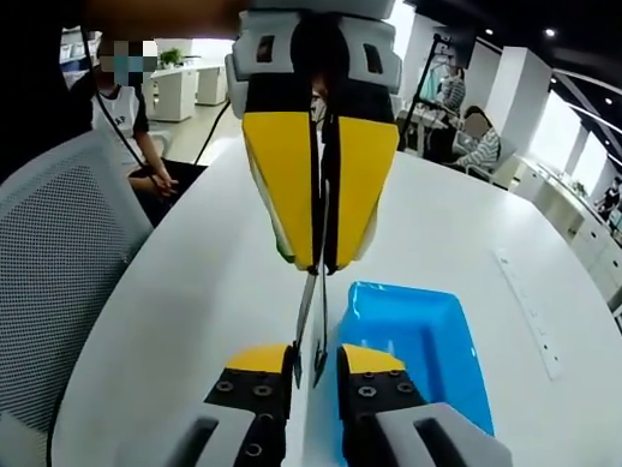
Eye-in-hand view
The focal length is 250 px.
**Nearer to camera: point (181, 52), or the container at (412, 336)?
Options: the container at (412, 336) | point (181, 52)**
the container at (412, 336)

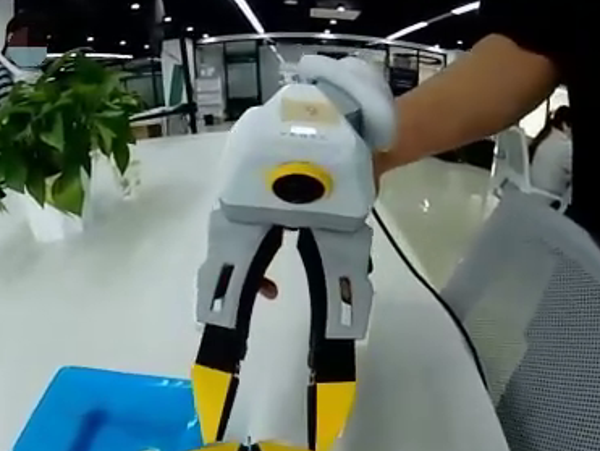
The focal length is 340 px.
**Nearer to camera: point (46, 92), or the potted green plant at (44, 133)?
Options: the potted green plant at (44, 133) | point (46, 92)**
the potted green plant at (44, 133)

